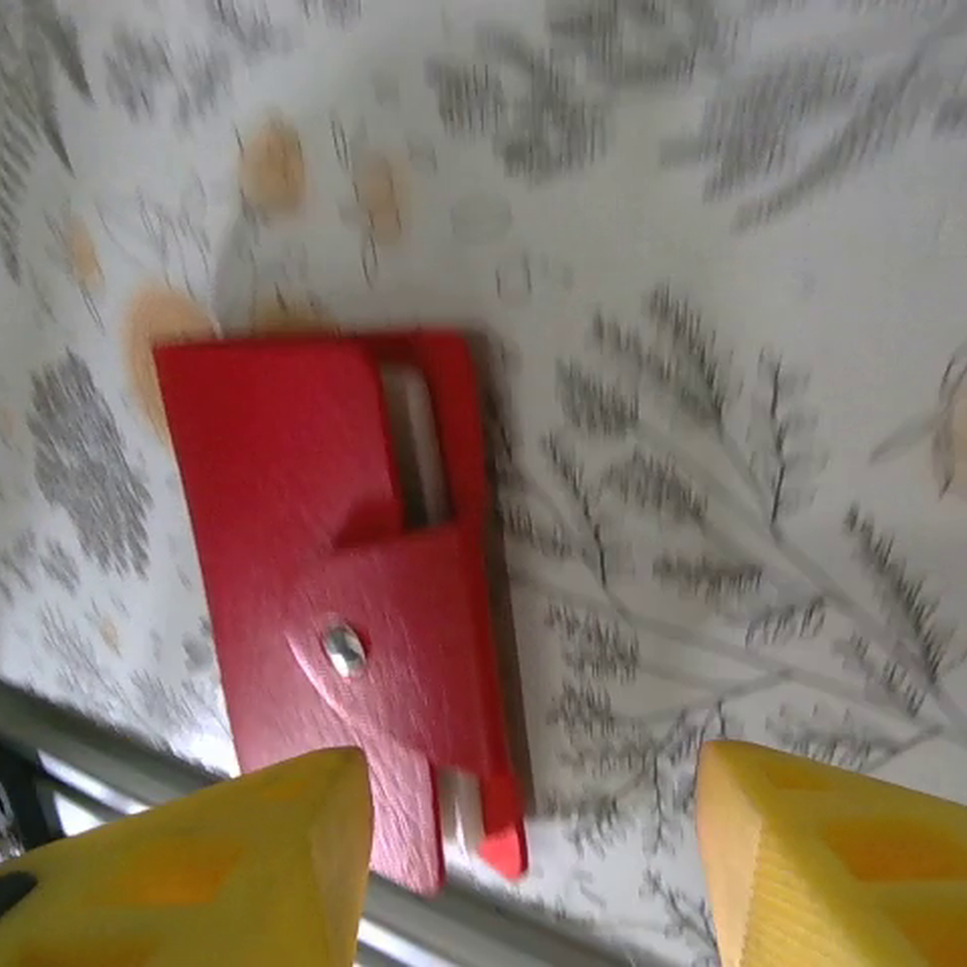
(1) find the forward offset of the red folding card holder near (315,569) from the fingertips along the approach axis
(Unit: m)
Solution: 0.055 metres or so.
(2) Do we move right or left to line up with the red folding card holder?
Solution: Easy: left.
